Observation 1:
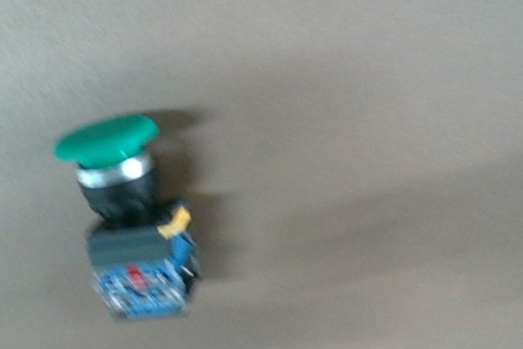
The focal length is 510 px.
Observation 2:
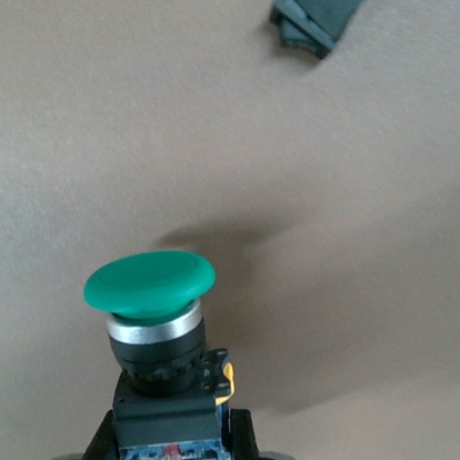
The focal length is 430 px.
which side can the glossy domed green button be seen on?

Left.

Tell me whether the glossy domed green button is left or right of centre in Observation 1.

Left.

